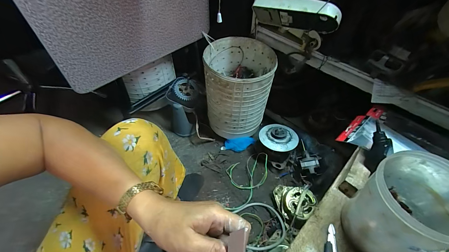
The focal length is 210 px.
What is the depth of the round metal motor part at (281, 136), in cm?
83.7
